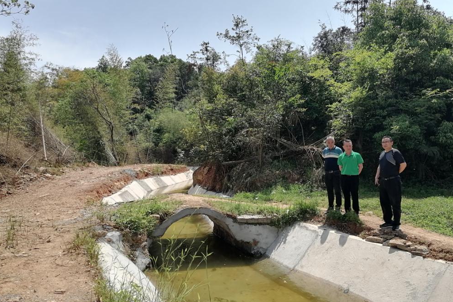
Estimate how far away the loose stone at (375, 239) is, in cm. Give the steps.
Opposite edges: (365, 238), (385, 240)
Actual size: about 38.0 cm
Apparent size = sqrt((385 - 365)^2 + (240 - 238)^2) = 20 px
Focal length: about 300 px
Depth = focal length * actual size / apparent size = 300 * 38.0 / 20 = 570.0 cm
